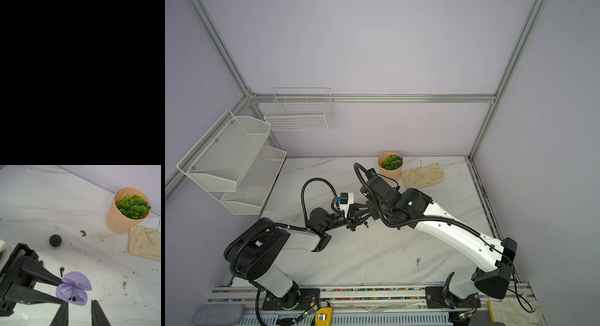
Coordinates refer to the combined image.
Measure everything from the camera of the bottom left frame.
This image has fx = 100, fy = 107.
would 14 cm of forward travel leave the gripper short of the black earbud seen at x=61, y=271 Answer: Yes
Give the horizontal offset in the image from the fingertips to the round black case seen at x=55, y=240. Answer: 8.9 cm to the left, more or less.
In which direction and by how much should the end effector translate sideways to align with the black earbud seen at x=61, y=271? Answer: For the black earbud seen at x=61, y=271: 6.2 cm to the left.
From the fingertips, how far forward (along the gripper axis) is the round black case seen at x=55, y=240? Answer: 30.3 cm.
